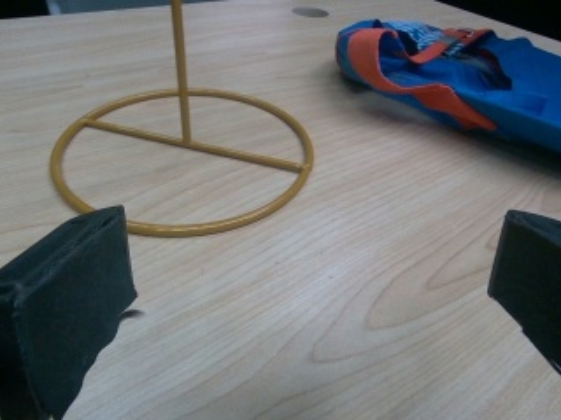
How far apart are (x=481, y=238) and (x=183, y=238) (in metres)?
0.16

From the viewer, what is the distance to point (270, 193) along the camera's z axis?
0.22 m

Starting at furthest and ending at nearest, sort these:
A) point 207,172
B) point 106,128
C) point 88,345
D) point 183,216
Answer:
point 106,128
point 207,172
point 183,216
point 88,345

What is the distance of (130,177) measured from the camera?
8.59 inches

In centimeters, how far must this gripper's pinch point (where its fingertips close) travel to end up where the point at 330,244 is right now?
8.1

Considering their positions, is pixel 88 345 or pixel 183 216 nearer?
pixel 88 345

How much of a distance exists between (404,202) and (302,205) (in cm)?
6.1

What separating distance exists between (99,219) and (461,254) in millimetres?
175

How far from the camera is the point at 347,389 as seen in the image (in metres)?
0.14

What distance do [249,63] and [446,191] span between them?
223 millimetres

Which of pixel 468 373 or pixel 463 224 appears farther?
pixel 463 224

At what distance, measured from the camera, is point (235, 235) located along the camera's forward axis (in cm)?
19.2

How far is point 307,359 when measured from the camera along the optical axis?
0.476ft

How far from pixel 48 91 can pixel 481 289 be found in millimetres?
321

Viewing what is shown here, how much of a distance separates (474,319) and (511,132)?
16.0 centimetres

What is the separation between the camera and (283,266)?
178mm

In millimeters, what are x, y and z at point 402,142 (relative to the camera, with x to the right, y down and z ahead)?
(87, -48, 274)

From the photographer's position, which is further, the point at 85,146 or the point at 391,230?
the point at 85,146

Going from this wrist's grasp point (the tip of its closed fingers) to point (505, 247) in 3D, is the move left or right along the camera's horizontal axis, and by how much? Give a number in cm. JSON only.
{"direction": "right", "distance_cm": 4.4}

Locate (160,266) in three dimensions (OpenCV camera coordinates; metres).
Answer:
(-0.055, 0.026, 0.172)

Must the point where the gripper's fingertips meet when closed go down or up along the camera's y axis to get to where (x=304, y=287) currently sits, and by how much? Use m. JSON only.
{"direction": "down", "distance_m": 0.027}

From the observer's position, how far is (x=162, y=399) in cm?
13.0

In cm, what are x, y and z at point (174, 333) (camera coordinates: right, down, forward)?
(-4.2, 4.9, 14.9)

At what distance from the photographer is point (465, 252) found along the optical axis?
19.5cm

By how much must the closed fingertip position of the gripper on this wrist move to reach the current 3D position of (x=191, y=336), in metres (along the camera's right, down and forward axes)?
(-0.043, 0.042, 0.035)

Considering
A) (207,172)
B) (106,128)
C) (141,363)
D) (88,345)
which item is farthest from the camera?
(106,128)

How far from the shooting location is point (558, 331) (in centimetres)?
7.5
